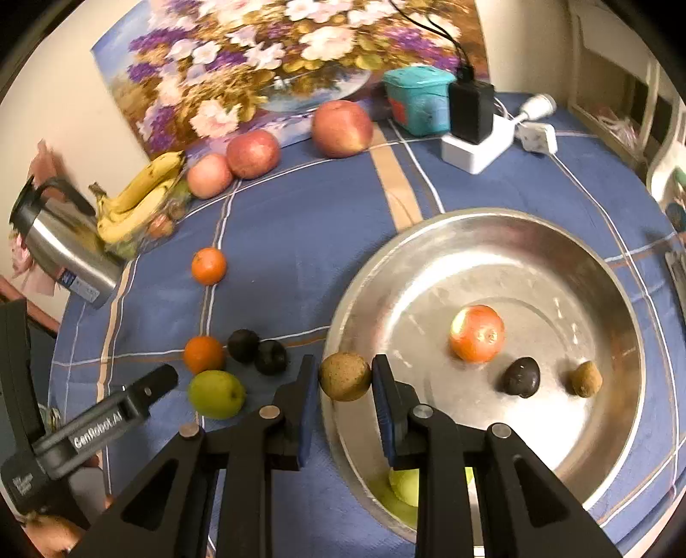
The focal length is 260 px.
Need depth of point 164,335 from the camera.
Approximately 9.5 in.
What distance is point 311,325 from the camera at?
Approximately 7.9 in.
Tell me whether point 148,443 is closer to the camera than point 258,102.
Yes.
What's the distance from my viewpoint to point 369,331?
Approximately 6.8 in.
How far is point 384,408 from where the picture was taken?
Approximately 3.3 in.
